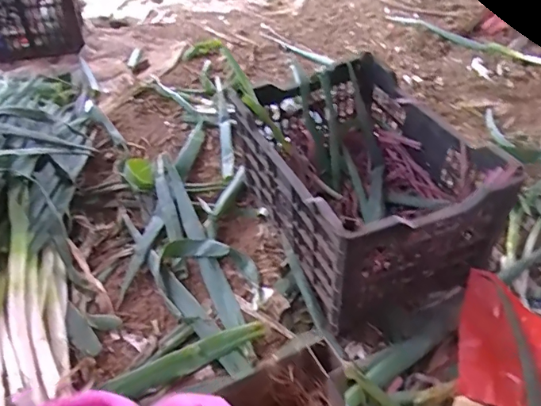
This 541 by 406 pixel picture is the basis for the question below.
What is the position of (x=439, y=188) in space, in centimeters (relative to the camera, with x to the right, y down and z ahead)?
(33.4, -2.9, 92.0)

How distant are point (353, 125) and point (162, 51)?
87.6 cm

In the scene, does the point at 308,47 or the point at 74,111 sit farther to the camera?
the point at 308,47

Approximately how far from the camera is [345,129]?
105.0 centimetres

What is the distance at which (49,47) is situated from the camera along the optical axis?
1.540 metres

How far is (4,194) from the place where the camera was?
900 mm

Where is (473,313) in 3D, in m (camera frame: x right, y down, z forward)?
(0.330, 0.180, 0.759)

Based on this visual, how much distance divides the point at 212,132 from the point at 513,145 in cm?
75.6

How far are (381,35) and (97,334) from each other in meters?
1.348

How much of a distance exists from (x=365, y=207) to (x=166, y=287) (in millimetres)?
419

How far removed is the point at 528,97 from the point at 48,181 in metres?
1.286

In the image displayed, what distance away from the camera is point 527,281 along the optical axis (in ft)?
2.843

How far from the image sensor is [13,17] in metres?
1.541

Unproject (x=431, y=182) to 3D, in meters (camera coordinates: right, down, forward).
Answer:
(0.321, -0.040, 0.932)

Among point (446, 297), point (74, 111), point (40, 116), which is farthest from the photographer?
point (74, 111)

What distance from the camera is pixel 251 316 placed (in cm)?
85.5

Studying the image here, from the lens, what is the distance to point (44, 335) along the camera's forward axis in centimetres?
77.5

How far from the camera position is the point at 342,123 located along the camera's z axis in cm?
106.6

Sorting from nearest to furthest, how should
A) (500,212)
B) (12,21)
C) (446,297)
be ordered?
(500,212) → (446,297) → (12,21)

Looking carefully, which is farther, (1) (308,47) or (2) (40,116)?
(1) (308,47)

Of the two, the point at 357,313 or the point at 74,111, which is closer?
the point at 357,313

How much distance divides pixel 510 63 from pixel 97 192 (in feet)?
4.169

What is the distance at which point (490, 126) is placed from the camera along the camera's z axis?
1.237 metres
